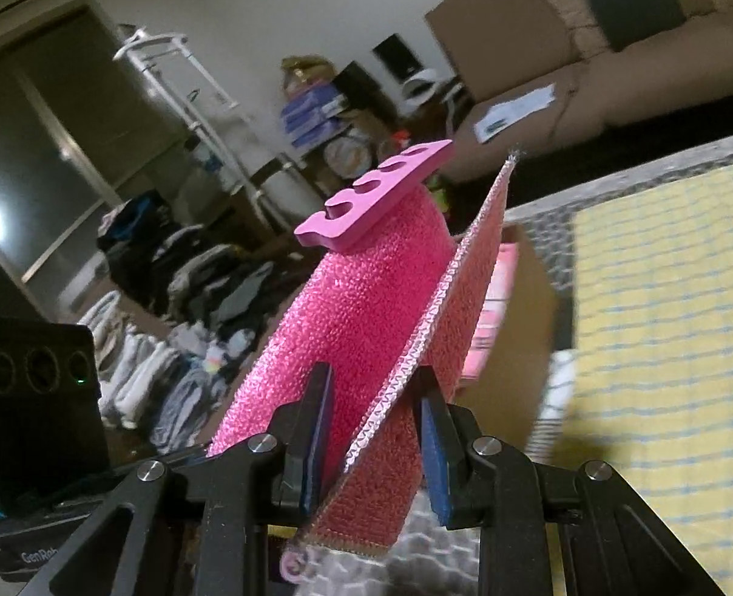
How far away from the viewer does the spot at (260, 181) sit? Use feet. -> Roughly 4.4 ft from the viewpoint.
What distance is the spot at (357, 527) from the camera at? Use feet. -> It's about 0.3 ft away.
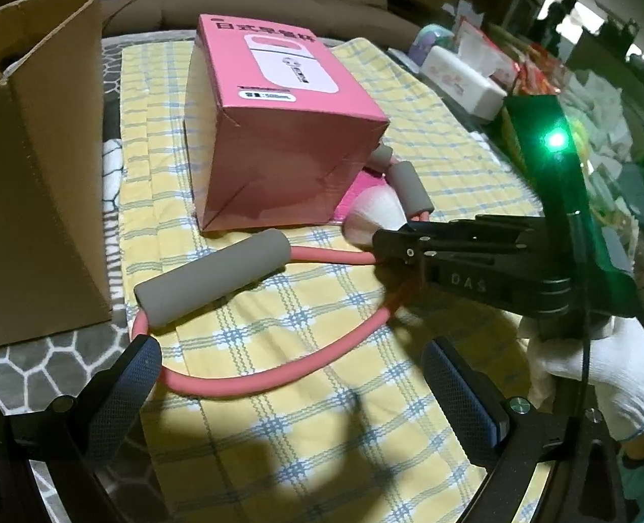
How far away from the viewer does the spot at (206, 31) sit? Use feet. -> Roughly 0.6 ft from the viewpoint.
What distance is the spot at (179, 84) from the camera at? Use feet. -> It's about 1.1 ft away.
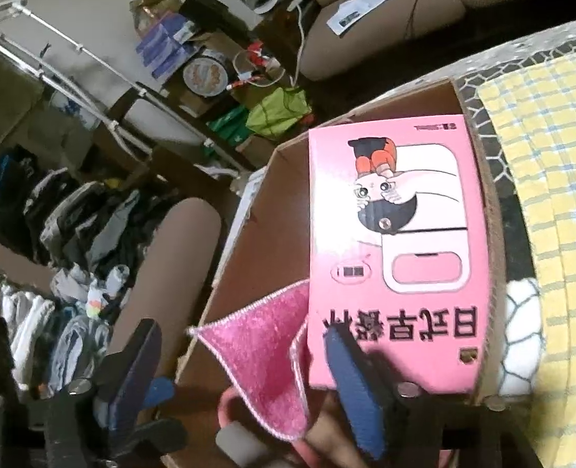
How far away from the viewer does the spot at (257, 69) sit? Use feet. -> Roughly 4.1 ft from the viewpoint.
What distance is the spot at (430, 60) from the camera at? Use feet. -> It's about 2.7 ft away.
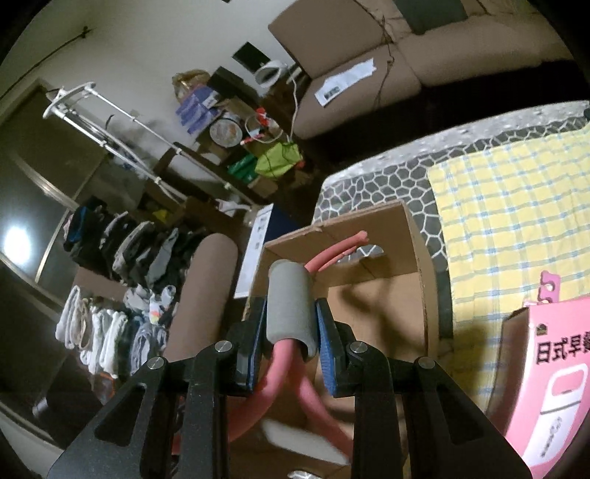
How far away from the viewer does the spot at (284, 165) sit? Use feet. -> Roughly 4.0 ft from the viewpoint.
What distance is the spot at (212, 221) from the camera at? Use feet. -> It's about 2.8 ft away.
